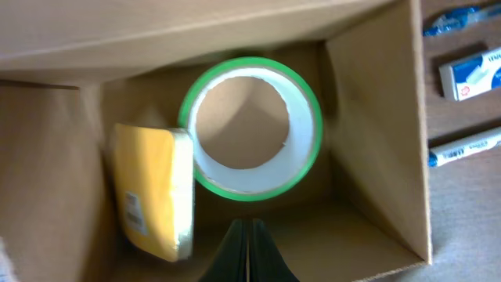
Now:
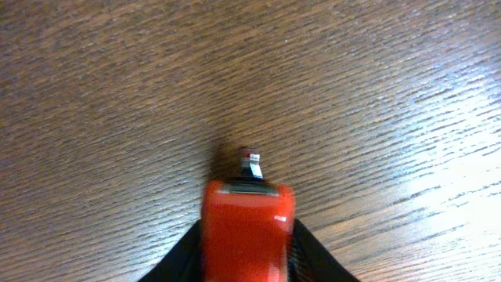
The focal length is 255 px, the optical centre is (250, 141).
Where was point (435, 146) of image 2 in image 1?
out of view
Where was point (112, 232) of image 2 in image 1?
out of view
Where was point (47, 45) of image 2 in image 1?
out of view
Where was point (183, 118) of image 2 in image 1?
out of view
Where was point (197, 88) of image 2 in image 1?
out of view
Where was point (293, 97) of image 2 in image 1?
out of view
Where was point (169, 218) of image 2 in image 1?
out of view
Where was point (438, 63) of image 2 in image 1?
out of view
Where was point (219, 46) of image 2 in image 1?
out of view
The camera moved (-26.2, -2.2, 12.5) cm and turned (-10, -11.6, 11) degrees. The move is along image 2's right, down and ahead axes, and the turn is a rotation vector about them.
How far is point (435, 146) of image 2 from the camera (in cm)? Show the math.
Same point in image 1: out of view, so can't triangulate
Depth ~ 8.7 cm
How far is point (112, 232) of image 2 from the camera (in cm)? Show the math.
Same point in image 1: out of view, so can't triangulate
Depth ~ 10.1 cm
